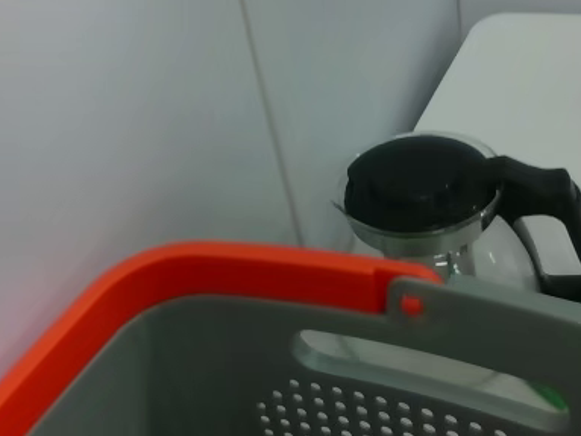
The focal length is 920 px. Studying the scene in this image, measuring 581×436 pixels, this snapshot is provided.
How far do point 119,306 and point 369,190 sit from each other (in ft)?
0.57

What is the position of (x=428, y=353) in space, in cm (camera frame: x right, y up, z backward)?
(5.3, -5.2, -36.3)

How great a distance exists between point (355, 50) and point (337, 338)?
269 millimetres

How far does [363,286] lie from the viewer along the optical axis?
0.36 metres

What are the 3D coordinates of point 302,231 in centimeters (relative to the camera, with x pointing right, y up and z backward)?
(0.8, -0.9, -58.3)

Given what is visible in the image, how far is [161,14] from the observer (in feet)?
1.36

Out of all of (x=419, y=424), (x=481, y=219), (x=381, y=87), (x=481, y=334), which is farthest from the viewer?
(x=381, y=87)

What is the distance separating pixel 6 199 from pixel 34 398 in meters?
0.08

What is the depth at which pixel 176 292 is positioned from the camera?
391 mm

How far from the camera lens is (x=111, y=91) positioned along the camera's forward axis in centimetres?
39.2

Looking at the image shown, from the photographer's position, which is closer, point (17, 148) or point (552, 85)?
point (17, 148)

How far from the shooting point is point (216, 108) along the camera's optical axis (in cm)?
46.8

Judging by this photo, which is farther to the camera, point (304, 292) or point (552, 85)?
point (552, 85)

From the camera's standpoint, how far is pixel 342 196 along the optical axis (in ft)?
1.71

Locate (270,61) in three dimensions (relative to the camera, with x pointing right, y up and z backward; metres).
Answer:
(-0.011, 0.087, -0.511)

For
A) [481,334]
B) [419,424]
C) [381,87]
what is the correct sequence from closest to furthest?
[481,334] < [419,424] < [381,87]

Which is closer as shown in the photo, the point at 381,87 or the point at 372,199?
the point at 372,199

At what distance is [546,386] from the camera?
0.35 metres

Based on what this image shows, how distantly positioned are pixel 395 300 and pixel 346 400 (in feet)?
0.24

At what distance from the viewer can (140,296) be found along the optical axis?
386 millimetres

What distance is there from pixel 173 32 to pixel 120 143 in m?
0.06

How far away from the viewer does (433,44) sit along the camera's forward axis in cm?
77.0

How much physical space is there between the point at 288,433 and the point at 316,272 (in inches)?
4.37
